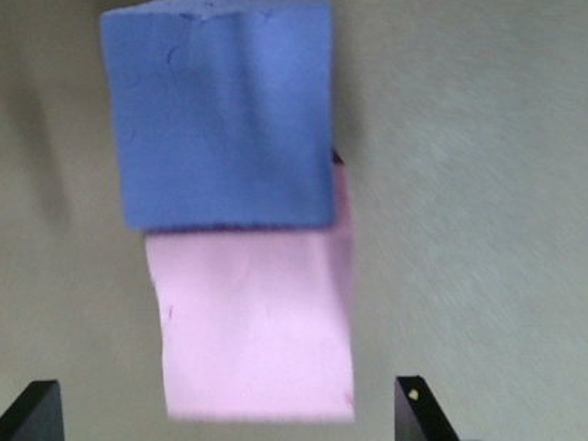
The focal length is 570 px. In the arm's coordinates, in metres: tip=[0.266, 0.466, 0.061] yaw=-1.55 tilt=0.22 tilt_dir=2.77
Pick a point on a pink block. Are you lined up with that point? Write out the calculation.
Pink block: at (255, 301)
Going straight down, the gripper lands at: (230, 380)
Gap right in the picture ≈ 0.009 m
Gap up in the picture ≈ 0.027 m
Picture right, in the arm's axes = (cos(yaw), sin(yaw)) = (cos(-1.55), sin(-1.55)) = (0.021, -1.000)
Picture up, in the arm's axes = (-sin(yaw), cos(yaw)) = (1.000, 0.021)
Move = gap right × picture right + gap up × picture up = 0.009 × (0.021, -1.000) + 0.027 × (1.000, 0.021) = (0.027, -0.008) m
Target = tip + move = (0.266, 0.466) + (0.027, -0.008) = (0.293, 0.458) m
Distance to move = √(0.027² + (-0.008)²) = 0.028 m
Lined up (within 0.02 m)? 0.028 ≥ 0.02, so no
